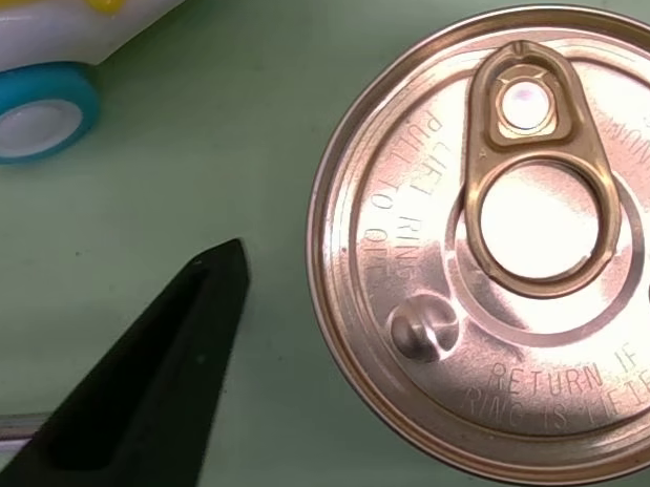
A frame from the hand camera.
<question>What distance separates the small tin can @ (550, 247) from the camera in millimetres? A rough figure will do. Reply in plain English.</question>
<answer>Along the camera's viewing axis, the small tin can @ (550, 247) is 92 mm out.</answer>
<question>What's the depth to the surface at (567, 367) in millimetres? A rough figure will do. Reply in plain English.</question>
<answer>From where the picture was taken, the surface at (567, 367) is about 89 mm away.</answer>
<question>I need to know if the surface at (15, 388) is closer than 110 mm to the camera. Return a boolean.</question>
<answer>False</answer>
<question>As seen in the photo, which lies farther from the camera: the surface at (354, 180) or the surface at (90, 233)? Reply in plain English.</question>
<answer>Of the two, the surface at (354, 180) and the surface at (90, 233), the farther is the surface at (90, 233).</answer>
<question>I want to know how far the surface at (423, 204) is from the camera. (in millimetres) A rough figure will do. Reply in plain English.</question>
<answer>The surface at (423, 204) is at a depth of 97 mm.</answer>
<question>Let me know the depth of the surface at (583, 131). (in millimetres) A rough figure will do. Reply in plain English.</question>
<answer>From where the picture was taken, the surface at (583, 131) is about 92 mm away.</answer>
